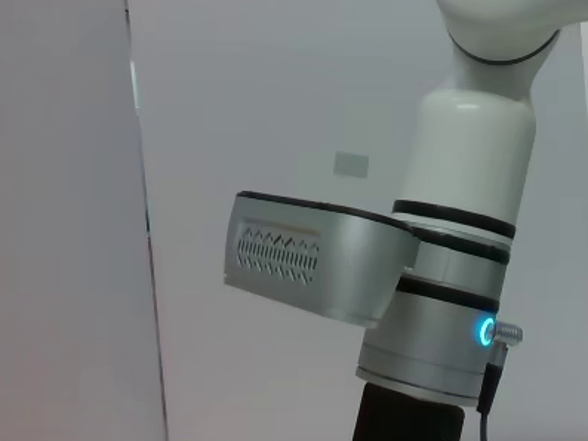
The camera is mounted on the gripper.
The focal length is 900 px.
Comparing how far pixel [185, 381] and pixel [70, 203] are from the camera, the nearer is pixel [70, 203].
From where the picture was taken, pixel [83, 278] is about 74cm away.
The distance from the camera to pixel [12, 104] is 66cm.
